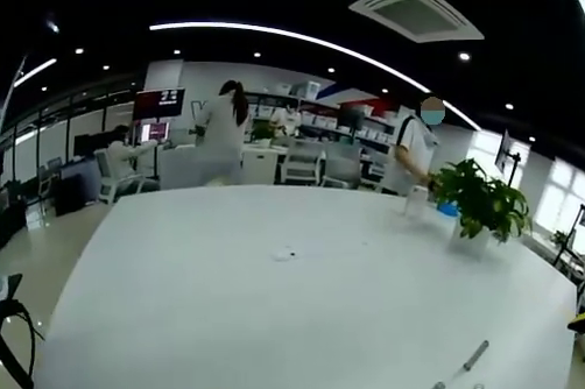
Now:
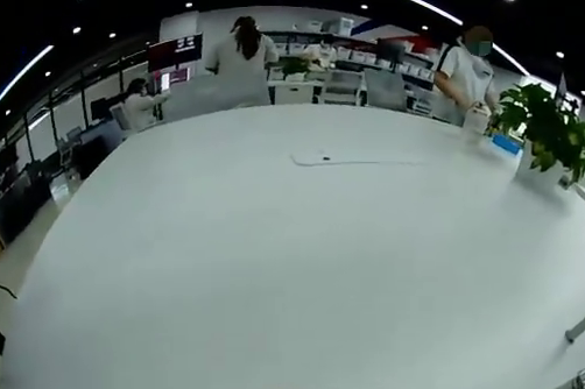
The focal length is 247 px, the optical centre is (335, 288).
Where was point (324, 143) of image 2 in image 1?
[291, 237]
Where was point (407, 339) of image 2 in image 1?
[347, 371]
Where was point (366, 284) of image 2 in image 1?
[324, 343]
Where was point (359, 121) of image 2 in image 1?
[320, 208]
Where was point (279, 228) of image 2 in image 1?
[270, 310]
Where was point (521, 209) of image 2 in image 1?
[445, 276]
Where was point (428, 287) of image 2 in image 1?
[360, 343]
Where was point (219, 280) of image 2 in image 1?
[240, 341]
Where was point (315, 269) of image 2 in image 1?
[295, 336]
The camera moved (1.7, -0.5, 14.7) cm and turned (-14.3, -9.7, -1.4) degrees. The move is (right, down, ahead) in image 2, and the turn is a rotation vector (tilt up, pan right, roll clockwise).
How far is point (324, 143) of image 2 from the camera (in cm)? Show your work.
Match in image 1: (291, 237)
Lens distortion: too large to triangulate
Estimated depth ≈ 38.6 cm
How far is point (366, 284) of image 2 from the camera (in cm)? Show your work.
Match in image 1: (324, 343)
Lens distortion: small
Corrected for the turn = (324, 343) rotated by (14.3, 9.7, 1.4) degrees = (365, 281)
Disparity in y = 281 - 284 = -3 px, too small to triangulate
Estimated depth ≈ 18.3 cm
